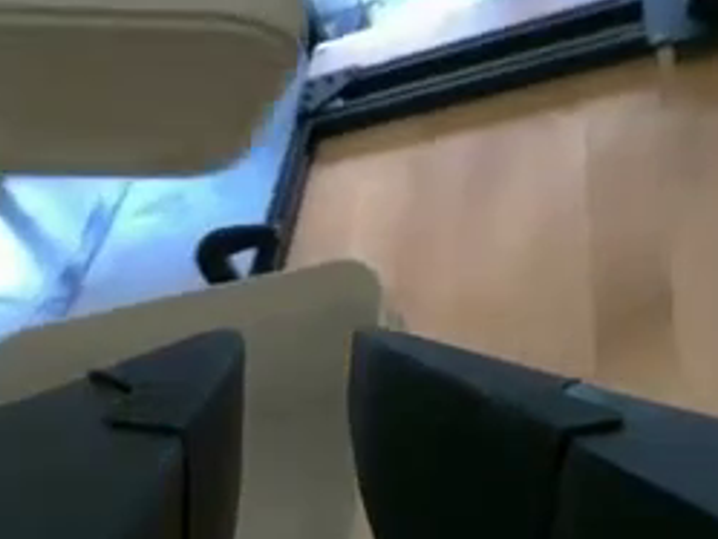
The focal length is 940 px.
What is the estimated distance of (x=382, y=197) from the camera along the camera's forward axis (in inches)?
32.55

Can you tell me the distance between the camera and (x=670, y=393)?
576 millimetres

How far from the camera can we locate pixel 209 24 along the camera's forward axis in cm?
21.3

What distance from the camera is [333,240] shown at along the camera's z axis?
0.81 meters

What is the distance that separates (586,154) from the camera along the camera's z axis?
75.8cm

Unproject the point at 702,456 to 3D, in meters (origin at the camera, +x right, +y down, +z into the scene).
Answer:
(0.022, 0.012, 0.065)

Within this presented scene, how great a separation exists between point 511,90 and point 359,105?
14.8 centimetres

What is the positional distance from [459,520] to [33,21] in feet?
0.56

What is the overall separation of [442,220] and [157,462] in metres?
0.72

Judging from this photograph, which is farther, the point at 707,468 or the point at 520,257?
the point at 520,257

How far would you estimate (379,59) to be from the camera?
965 mm

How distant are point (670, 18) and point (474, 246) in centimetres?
25.2

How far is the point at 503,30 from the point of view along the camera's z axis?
89.1 cm

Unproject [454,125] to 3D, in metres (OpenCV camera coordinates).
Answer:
(0.082, -0.131, 0.862)

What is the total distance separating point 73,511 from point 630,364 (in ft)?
1.92

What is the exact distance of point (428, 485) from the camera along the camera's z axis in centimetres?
8.5

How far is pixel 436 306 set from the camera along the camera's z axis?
2.308 feet

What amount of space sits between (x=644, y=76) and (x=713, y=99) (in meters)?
0.07

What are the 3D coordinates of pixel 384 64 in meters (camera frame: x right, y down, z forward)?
(0.023, -0.207, 0.948)

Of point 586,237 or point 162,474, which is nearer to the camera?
point 162,474

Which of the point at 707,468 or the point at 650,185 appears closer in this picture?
the point at 707,468
